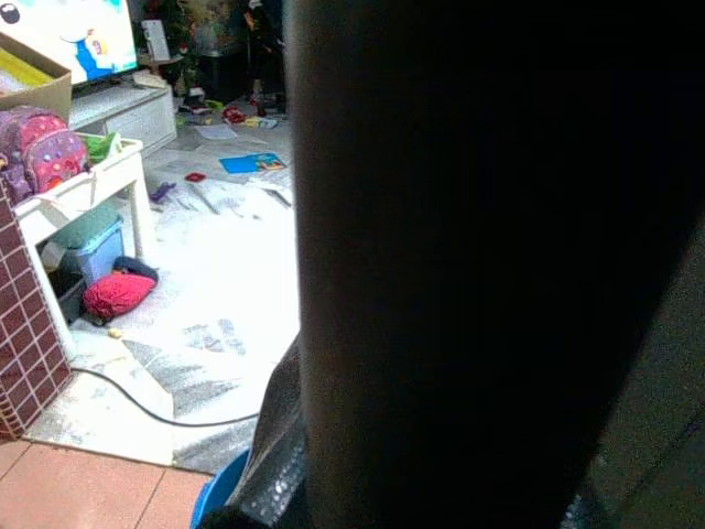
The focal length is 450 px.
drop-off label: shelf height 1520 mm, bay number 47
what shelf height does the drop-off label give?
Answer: the label gives a shelf height of 1520 mm.
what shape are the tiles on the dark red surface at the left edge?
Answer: they look like small squares set in a grid.
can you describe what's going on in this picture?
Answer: it's a messy room with a lit screen at the back and toys and papers scattered over a pale floor. a white table on the left holds a pink and purple backpack, with bins and a red bundle beneath it. a big dark shape blocks much of the right side of the view.
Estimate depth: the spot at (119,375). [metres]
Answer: Its depth is about 1.061 m.
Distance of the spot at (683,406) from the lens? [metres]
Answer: Approximately 0.555 m.
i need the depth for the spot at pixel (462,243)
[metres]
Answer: That's 0.059 m.
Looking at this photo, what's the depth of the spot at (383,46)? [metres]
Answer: About 0.056 m from the camera.
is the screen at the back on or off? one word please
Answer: on
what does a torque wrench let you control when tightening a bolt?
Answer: how much torque is applied
